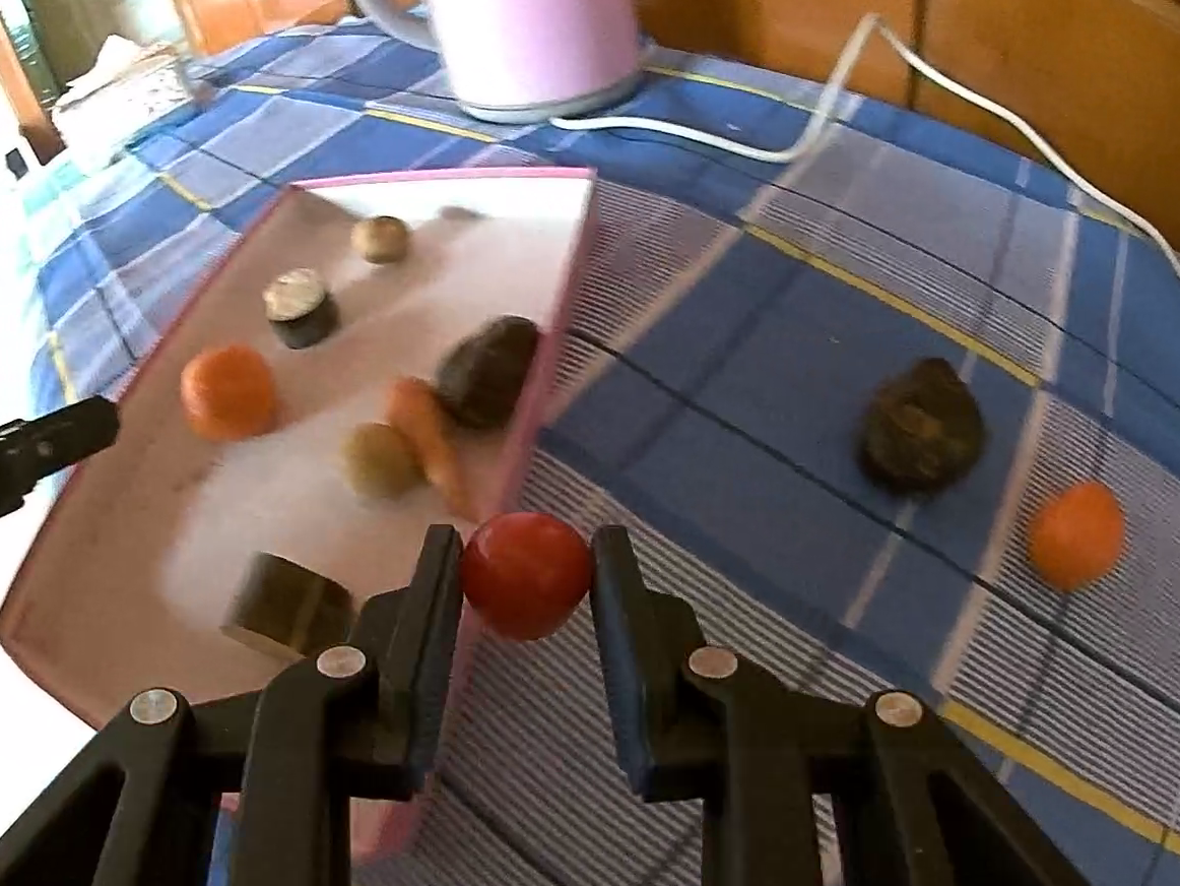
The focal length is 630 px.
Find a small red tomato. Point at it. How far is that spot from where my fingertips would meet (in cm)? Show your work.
Where the fingertips would meet: at (529, 548), depth ≈ 12.9 cm
Small red tomato: at (524, 567), depth ≈ 10.5 cm
Ahead = object depth - fingertip depth = 10.5 - 12.9 = -2.4 cm
Right of the fingertips ≈ -0.1 cm
Down from the fingertips ≈ -0.3 cm
Straight-line distance = √(ahead² + right² + down²) = √((-2.4)² + (-0.1)² + (-0.3)²) = 2.4 cm
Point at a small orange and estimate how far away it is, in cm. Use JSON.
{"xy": [231, 397], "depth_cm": 22.7}
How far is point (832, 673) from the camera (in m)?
0.16
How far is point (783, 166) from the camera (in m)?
0.33
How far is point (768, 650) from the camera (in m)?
0.17
